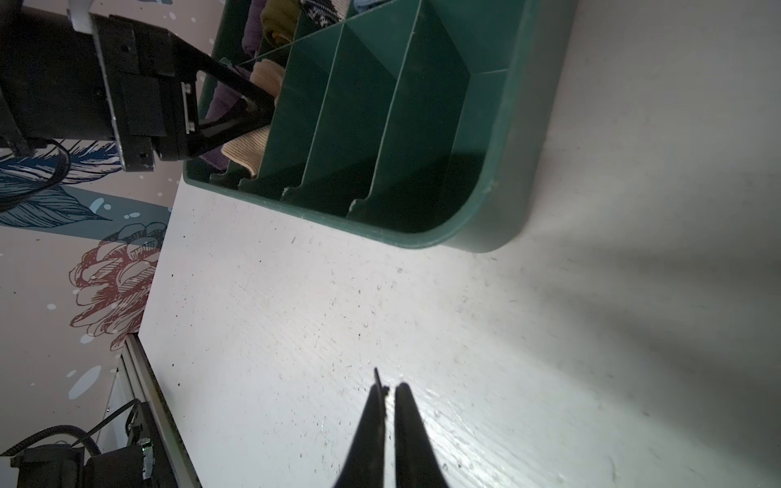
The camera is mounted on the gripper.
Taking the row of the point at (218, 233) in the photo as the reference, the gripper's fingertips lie below it.
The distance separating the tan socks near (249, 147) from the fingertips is 20.3 cm.
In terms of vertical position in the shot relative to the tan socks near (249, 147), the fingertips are further down.
